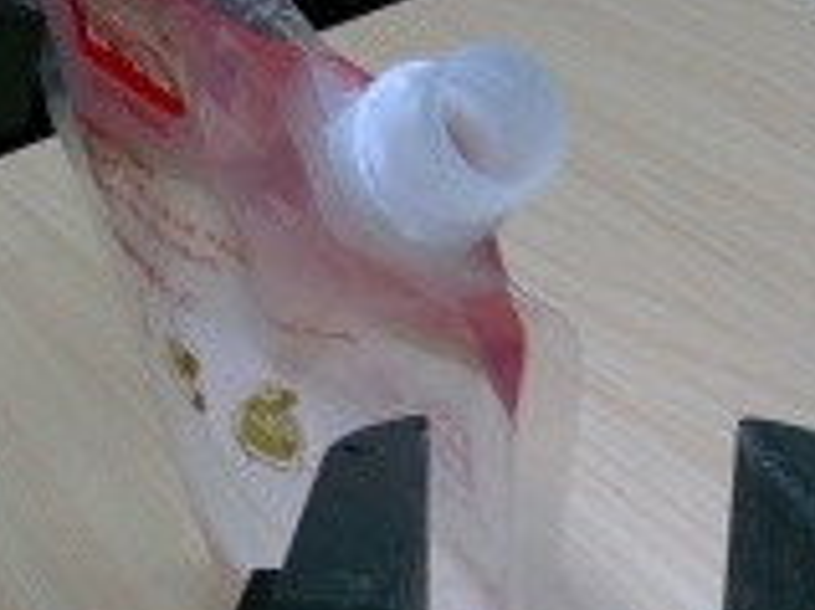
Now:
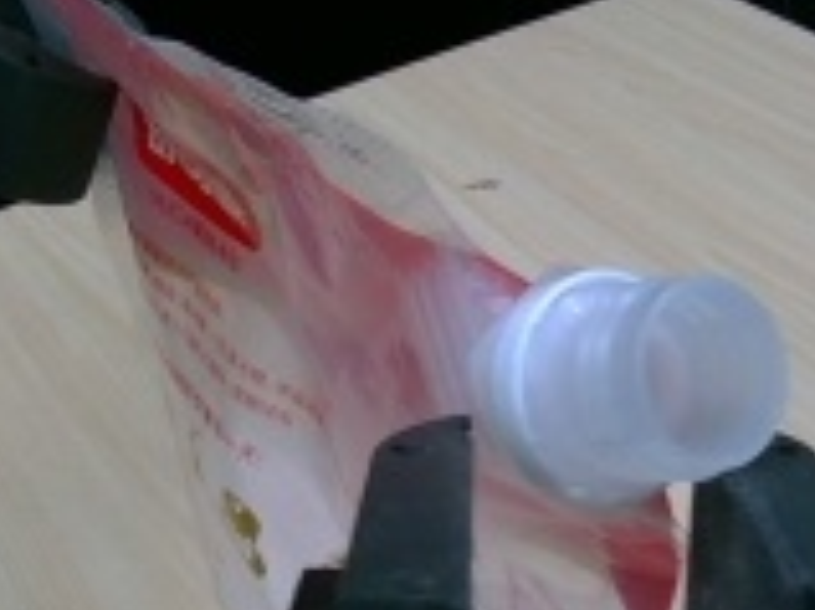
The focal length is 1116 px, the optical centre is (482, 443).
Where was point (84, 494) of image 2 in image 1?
[61, 416]
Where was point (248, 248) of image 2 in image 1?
[174, 115]
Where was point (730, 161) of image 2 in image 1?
[667, 91]
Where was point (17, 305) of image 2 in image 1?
out of view
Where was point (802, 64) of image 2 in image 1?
out of view
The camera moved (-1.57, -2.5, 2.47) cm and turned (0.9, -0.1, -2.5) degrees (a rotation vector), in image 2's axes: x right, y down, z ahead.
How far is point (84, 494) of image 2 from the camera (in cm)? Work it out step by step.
Match in image 1: (61, 416)
Lens distortion: small
Corrected for the turn = (61, 416) rotated by (-0.9, 0.1, 2.5) degrees = (65, 415)
Disparity in y = 415 - 494 = -79 px
Pixels from centre = 415 - 443 = -28 px
Depth = (focal length * move down - pixels from centre * move ahead) / disparity = (1116 * (-2.5) - (-28) * 2.47) / (-79) = (-2790 - (-69.16)) / (-79) = -2720.84 / (-79) = 34.4 cm
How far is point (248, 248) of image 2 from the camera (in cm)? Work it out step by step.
Match in image 1: (174, 115)
Lens distortion: small
Corrected for the turn = (174, 115) rotated by (-0.9, 0.1, 2.5) degrees = (192, 121)
Disparity in y = 121 - 248 = -127 px
Pixels from centre = 121 - 443 = -322 px
Depth = (focal length * move down - pixels from centre * move ahead) / disparity = (1116 * (-2.5) - (-322) * 2.47) / (-127) = (-2790 - (-795.34)) / (-127) = -1994.66 / (-127) = 15.7 cm
